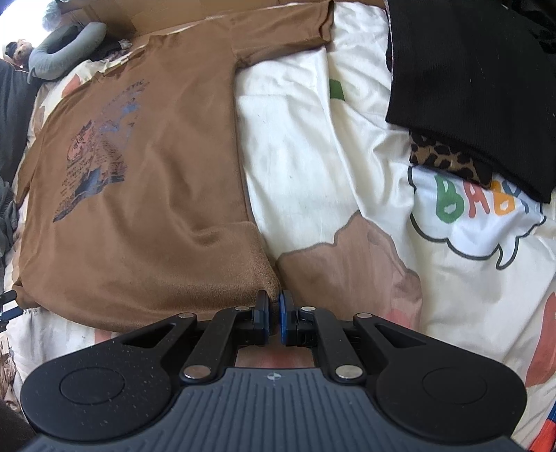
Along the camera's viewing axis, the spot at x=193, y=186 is 263 millimeters out.
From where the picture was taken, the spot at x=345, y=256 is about 212 millimeters away.
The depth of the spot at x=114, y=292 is 245 millimeters.
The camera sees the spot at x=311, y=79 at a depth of 283 millimeters.
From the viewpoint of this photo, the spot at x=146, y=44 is 427 millimeters away.
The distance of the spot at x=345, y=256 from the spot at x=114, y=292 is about 246 millimeters.
